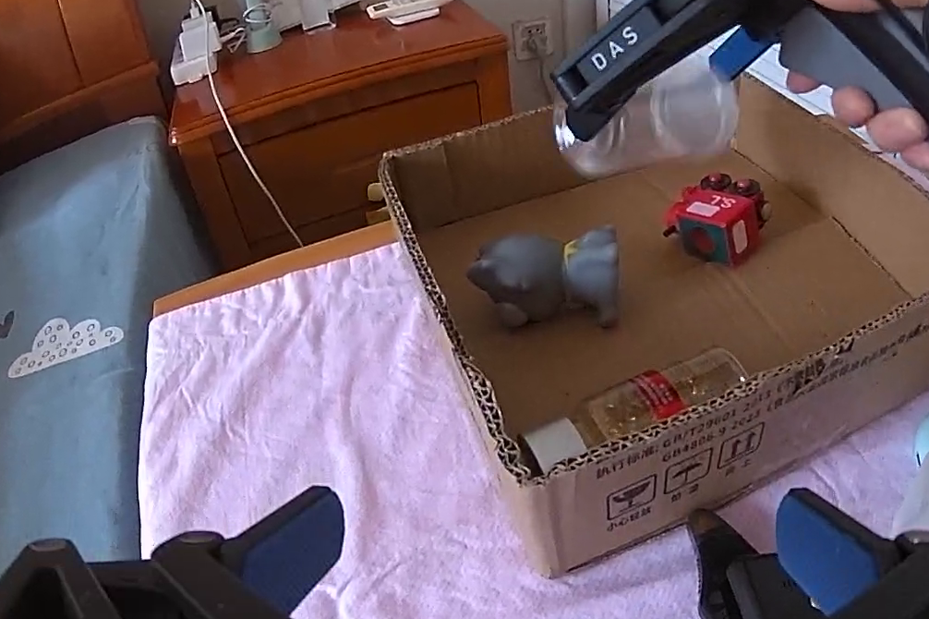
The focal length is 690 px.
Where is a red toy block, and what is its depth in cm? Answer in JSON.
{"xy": [716, 224], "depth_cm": 35.6}
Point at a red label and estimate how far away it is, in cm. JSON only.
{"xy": [642, 400], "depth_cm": 26.1}
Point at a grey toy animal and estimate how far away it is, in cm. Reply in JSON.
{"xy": [545, 274], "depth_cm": 32.5}
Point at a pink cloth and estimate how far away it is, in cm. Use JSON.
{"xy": [291, 394], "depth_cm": 34.6}
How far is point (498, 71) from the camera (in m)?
0.916
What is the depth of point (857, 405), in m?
0.281
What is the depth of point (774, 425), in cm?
25.7
